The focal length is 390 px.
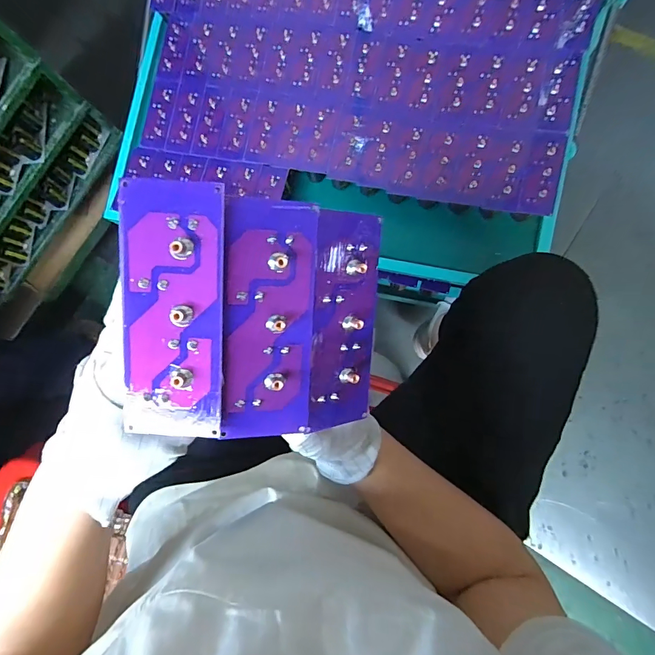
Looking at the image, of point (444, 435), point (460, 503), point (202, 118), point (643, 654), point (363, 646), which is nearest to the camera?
point (363, 646)

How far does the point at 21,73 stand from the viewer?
74.4cm

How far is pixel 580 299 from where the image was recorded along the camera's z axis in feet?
1.443

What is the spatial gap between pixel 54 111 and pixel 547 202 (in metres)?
1.049

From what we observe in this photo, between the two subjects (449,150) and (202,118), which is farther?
(202,118)

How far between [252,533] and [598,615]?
1.126m

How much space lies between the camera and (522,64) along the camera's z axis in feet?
2.236

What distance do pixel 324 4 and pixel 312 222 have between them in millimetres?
750

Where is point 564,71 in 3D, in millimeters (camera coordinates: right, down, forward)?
(392, -422, 668)

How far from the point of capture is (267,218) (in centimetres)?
21.6

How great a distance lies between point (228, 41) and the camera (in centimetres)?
76.7

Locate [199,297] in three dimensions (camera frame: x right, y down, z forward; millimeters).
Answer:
(-69, -16, 211)

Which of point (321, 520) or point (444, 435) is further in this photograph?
point (444, 435)

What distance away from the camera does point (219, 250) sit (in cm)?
20.6

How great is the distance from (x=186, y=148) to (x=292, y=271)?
66.6cm

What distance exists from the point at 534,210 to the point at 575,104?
7.92 inches

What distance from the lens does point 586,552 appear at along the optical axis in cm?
95.6

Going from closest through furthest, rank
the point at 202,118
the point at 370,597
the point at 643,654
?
1. the point at 370,597
2. the point at 202,118
3. the point at 643,654

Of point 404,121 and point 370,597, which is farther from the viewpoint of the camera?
point 404,121

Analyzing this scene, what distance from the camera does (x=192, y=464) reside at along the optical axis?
0.436m

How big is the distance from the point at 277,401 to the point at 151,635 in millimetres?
131

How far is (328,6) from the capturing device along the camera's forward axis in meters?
0.740

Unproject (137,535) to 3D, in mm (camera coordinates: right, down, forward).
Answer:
(-196, 214, 400)
